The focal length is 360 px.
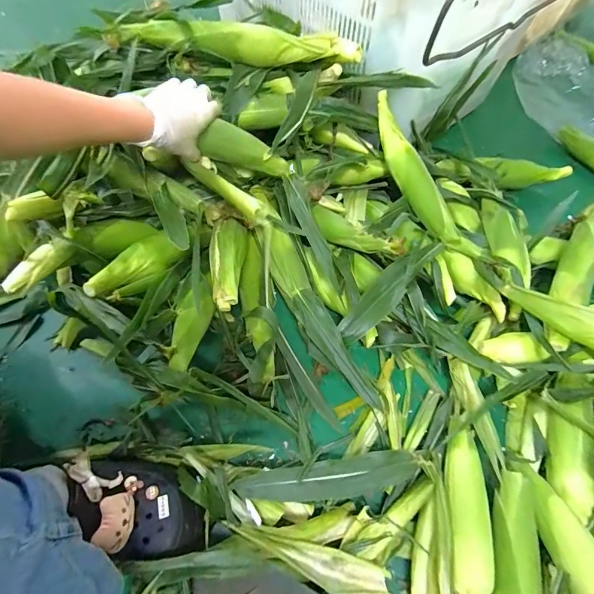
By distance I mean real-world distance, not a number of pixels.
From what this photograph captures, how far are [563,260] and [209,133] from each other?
2.053ft

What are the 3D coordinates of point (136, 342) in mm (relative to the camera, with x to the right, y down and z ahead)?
(-204, 58, 455)

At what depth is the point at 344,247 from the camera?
61.5 cm

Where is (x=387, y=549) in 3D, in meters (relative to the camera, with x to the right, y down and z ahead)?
(0.117, 0.326, 0.460)

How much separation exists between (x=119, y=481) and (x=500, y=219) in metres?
0.718

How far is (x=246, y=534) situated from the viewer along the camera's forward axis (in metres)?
0.446

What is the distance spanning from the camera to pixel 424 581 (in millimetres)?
429

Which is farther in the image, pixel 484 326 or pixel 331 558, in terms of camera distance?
pixel 484 326

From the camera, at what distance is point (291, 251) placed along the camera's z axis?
58.6cm

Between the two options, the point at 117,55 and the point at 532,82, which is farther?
the point at 532,82

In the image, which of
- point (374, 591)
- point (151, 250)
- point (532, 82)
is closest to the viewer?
point (374, 591)

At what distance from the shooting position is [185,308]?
19.76 inches

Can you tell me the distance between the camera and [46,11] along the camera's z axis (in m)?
1.162

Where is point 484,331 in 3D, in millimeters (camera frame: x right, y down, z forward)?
(308, 57, 586)

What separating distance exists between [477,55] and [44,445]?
953mm

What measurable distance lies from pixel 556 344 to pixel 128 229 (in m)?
0.678

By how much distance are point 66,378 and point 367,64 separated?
0.740 meters

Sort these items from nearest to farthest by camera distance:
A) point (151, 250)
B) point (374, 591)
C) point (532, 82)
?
point (374, 591), point (151, 250), point (532, 82)

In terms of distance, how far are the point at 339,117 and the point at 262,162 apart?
16.2 centimetres

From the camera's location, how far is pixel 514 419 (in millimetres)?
548

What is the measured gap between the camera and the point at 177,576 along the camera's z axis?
16.08 inches

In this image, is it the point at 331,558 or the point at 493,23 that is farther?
the point at 493,23

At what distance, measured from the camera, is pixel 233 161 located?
572 mm
